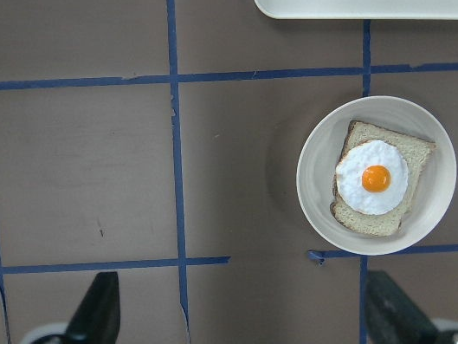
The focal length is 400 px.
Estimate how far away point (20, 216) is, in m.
0.52
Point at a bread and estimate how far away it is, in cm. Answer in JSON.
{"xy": [415, 149], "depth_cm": 49.5}
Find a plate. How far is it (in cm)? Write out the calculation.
Position in the image: (399, 114)
Edges: (296, 175), (455, 175)
Apparent size = 455 - 296 = 159 px
True size ≈ 19.8 cm
Distance = focal length × true size / apparent size = 400 × 19.8 / 159 = 49.8 cm
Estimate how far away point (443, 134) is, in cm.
48.9
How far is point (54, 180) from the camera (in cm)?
51.3
